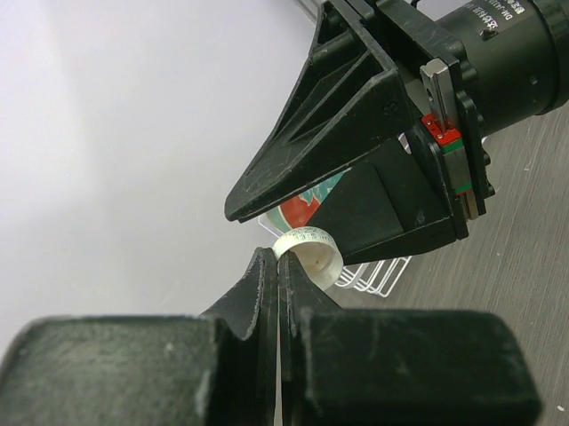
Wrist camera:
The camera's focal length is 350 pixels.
d_depth(the surface at (x=323, y=209), the small white bottle cap near (x=313, y=253)) (mm): 27
d_depth(the surface at (x=277, y=61), the surface at (x=420, y=26)) (mm): 617
d_depth(the surface at (x=110, y=310), the surface at (x=364, y=132)) (mm): 503
d_depth(the surface at (x=530, y=171), the surface at (x=428, y=121)) (mm): 325
